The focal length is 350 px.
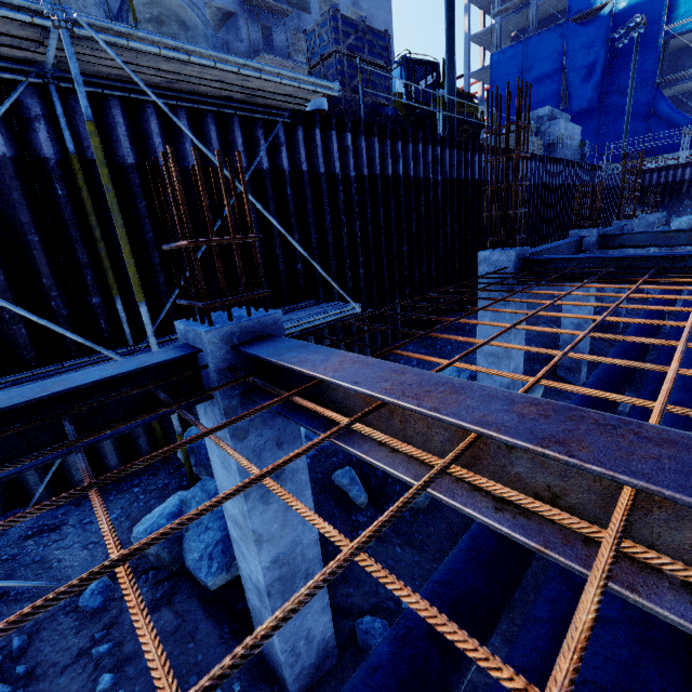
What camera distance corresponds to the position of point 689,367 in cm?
578

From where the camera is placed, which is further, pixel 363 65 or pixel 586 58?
pixel 586 58

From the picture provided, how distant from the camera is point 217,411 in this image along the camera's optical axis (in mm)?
2559

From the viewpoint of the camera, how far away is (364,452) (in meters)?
1.67

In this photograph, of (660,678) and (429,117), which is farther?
(429,117)

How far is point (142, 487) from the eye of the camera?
5867mm

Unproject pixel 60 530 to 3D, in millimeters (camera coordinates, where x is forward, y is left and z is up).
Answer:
(5055, 4178, -2693)

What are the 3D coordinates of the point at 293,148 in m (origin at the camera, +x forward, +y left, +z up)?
(7.57, 1.15, 4.32)

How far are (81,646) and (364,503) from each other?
369 cm

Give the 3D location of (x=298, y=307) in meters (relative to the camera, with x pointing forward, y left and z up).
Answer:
(7.78, 1.06, 0.86)

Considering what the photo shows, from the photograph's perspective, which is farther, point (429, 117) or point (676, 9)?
point (676, 9)

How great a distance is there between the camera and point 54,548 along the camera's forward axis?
4730 mm

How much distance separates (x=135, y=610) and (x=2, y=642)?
5007 millimetres

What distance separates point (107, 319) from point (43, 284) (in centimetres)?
91

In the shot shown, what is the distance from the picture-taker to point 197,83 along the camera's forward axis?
18.0 feet

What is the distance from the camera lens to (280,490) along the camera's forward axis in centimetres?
117

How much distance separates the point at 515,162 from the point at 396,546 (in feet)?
20.3

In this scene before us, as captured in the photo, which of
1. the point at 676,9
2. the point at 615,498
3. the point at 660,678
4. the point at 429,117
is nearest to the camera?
the point at 615,498

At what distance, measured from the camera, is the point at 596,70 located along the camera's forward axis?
34.8m

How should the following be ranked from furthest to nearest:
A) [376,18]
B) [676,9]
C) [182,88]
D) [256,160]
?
[376,18] > [676,9] > [256,160] > [182,88]

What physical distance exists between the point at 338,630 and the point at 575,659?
4669 millimetres

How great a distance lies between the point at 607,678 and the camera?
207cm

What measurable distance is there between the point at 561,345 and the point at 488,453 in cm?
1037
